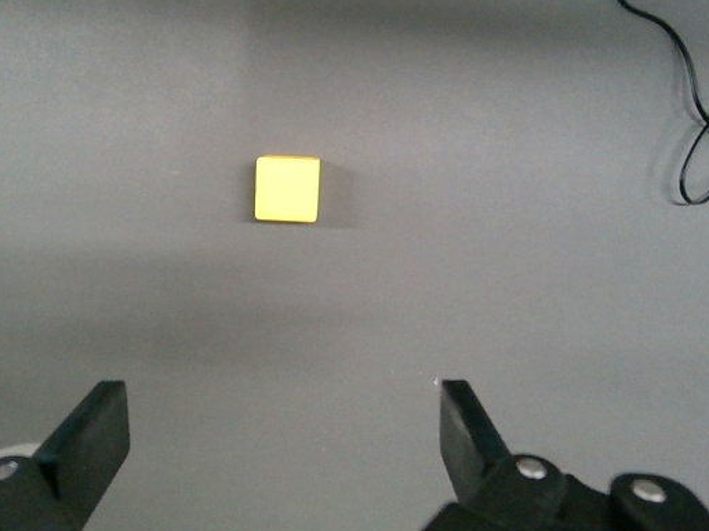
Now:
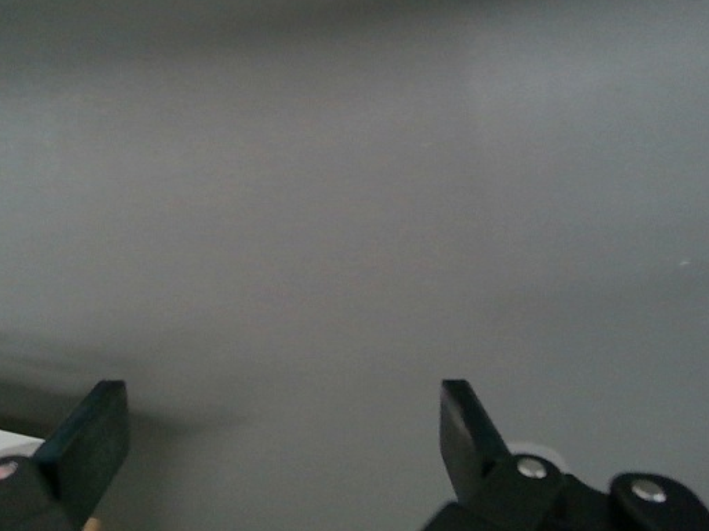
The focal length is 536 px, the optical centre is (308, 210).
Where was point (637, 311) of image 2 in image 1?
[372, 422]
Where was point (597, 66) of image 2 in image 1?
[389, 141]
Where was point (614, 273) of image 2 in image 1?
[355, 375]
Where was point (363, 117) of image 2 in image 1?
[112, 127]
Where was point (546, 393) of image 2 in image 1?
[251, 481]
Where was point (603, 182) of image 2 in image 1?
[365, 272]
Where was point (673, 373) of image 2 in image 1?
[396, 499]
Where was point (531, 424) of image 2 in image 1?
[227, 508]
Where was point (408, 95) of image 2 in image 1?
[167, 116]
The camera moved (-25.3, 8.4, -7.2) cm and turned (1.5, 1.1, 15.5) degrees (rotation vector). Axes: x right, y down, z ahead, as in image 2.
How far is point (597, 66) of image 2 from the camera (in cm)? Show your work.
Same point in image 1: (389, 141)
Lens distortion: small
Without the rotation = (389, 141) rotated by (-1.5, -1.1, -15.5) degrees = (359, 138)
Shift in x = 359 - 597 = -238 px
Pixels from centre = 359 - 308 = 51 px
Depth = (focal length * move right - pixels from centre * move ahead) / shift = (536 * (-25.3) - 51 * (-7.2)) / (-238) = (-13560.8 - (-367.2)) / (-238) = -13193.6 / (-238) = 55.4 cm
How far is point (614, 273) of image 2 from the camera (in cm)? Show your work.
Same point in image 1: (355, 375)
Lens distortion: small
Without the rotation = (355, 375) rotated by (-1.5, -1.1, -15.5) degrees = (390, 373)
Shift in x = 390 - 614 = -224 px
Pixels from centre = 390 - 308 = 82 px
Depth = (focal length * move right - pixels from centre * move ahead) / shift = (536 * (-25.3) - 82 * (-7.2)) / (-224) = (-13560.8 - (-590.4)) / (-224) = -12970.4 / (-224) = 57.9 cm
